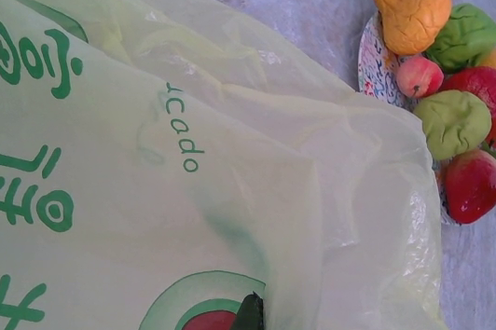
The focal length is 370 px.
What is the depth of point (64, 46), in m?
0.20
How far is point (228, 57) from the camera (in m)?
0.25
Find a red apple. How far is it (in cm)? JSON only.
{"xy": [475, 181], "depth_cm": 35.1}
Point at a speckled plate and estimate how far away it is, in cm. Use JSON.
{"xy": [378, 63], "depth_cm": 36.7}
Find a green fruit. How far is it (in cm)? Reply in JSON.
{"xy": [455, 116], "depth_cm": 33.0}
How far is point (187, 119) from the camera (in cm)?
21.2
